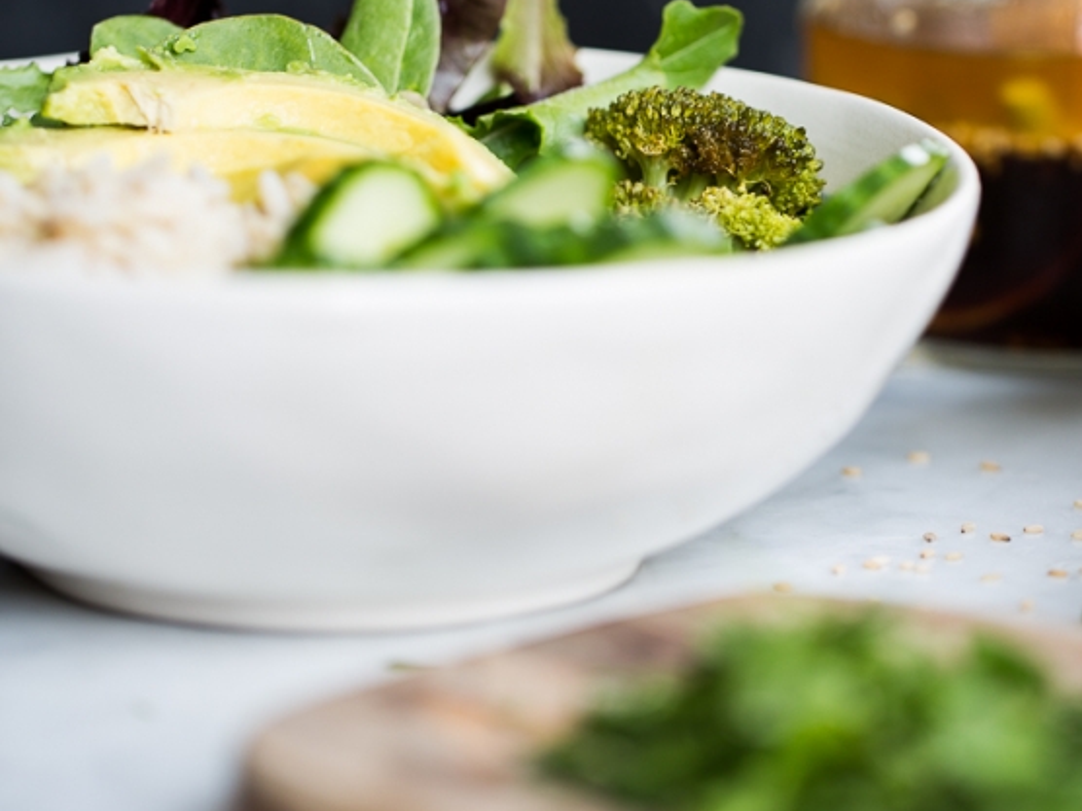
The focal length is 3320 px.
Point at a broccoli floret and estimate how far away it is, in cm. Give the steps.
Pixel: (707, 146)
Endpoints: (586, 119), (820, 176)
Apparent size = √((820 - 586)² + (176 - 119)²) = 241 px
True size ≈ 3.9 cm
Depth = focal length × true size / apparent size = 3320 × 3.9 / 241 = 53.7 cm
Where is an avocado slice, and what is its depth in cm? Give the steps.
Pixel: (273, 115)
Endpoints: (55, 84), (503, 164)
Apparent size = √((503 - 55)² + (164 - 84)²) = 455 px
True size ≈ 6.9 cm
Depth = focal length × true size / apparent size = 3320 × 6.9 / 455 = 50.3 cm
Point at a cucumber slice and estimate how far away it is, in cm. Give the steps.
Pixel: (874, 195)
Endpoints: (785, 247), (944, 152)
Apparent size = √((944 - 785)² + (247 - 152)²) = 185 px
True size ≈ 2.7 cm
Depth = focal length × true size / apparent size = 3320 × 2.7 / 185 = 48.5 cm
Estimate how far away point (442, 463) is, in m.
0.435
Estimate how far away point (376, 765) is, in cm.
39.2
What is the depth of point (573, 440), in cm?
43.9
